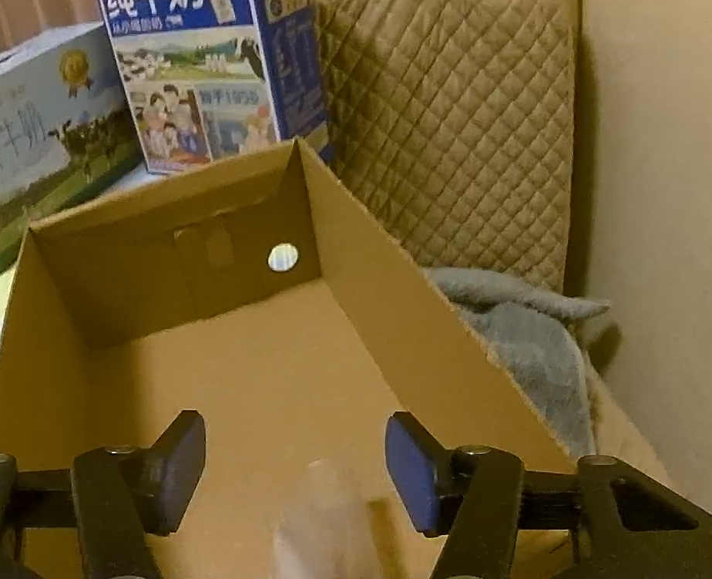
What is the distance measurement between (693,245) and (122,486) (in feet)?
2.482

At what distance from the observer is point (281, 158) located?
41.4cm

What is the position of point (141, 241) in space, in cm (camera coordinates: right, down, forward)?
(-15.8, -3.5, 40.6)

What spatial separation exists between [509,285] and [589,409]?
208 millimetres

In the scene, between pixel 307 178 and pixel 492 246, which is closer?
pixel 307 178

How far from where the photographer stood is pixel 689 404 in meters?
0.722

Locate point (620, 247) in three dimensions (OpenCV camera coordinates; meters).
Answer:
(0.412, -0.064, 0.830)

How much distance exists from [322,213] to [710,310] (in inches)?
21.62

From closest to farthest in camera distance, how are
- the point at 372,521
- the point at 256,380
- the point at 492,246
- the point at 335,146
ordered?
the point at 372,521 < the point at 256,380 < the point at 335,146 < the point at 492,246

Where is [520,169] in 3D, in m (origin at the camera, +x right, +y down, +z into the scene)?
(0.231, -0.164, 0.772)

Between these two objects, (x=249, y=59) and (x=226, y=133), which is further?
(x=226, y=133)

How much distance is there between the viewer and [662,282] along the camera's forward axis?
0.745 metres

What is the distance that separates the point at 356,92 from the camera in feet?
2.207

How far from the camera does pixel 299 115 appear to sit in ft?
1.941

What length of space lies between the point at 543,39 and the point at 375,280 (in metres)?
0.522

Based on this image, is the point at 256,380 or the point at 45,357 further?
the point at 256,380

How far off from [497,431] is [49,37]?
27.29 inches

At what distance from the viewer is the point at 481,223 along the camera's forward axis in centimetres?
80.3

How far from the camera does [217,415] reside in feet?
1.265

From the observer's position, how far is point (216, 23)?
517 millimetres

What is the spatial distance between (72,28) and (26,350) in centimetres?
52.3

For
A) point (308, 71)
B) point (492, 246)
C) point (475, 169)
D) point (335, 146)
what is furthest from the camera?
point (492, 246)

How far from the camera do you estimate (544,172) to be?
0.778 m
